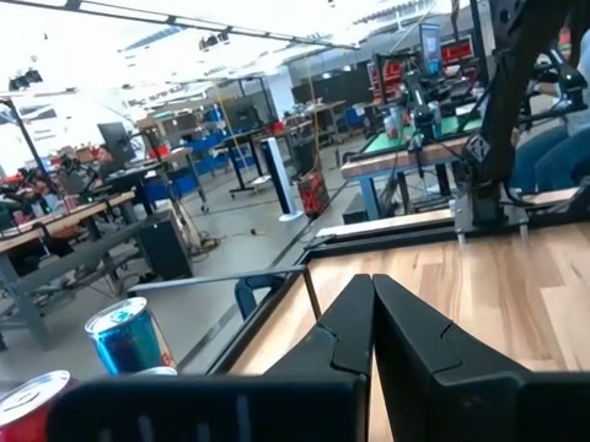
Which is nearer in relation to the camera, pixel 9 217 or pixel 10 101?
pixel 9 217

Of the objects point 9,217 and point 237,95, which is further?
point 237,95

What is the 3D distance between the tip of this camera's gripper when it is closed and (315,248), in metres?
0.761

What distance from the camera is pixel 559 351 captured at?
388 millimetres

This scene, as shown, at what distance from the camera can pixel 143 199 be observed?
4051mm

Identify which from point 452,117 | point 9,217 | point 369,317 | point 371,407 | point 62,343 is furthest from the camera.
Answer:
point 9,217

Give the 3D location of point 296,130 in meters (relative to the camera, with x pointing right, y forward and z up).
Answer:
(0.035, 4.896, 1.101)

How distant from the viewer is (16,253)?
344.9 cm

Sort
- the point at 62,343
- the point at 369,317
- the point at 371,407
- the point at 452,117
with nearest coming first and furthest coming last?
the point at 369,317, the point at 371,407, the point at 452,117, the point at 62,343

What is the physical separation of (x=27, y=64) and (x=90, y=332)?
557.0 cm

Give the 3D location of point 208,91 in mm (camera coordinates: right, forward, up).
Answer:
(-1115, 5356, 1694)

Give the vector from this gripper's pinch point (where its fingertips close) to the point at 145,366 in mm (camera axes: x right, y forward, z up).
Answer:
(-150, 251, -107)

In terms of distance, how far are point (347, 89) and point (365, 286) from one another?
5309 mm

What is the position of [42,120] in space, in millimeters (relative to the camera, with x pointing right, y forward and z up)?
(-2907, 4923, 1161)

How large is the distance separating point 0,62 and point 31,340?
3.211 m

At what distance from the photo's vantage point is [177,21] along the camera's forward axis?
4.901 metres

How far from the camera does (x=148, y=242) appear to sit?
3.687 m

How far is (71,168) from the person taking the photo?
3.783 m

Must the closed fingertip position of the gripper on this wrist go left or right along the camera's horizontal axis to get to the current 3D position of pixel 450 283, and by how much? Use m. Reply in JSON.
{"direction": "right", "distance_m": 0.217}

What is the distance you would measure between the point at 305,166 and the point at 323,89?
1.099 metres

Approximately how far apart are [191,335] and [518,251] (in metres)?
2.440

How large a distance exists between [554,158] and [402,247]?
1.116 meters

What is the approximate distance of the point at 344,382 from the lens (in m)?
0.034

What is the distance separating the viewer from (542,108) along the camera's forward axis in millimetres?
1720

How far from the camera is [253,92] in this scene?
534.1 cm

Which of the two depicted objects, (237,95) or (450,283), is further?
(237,95)

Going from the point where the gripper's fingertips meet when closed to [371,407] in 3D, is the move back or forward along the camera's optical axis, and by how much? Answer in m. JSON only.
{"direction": "forward", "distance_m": 0.300}
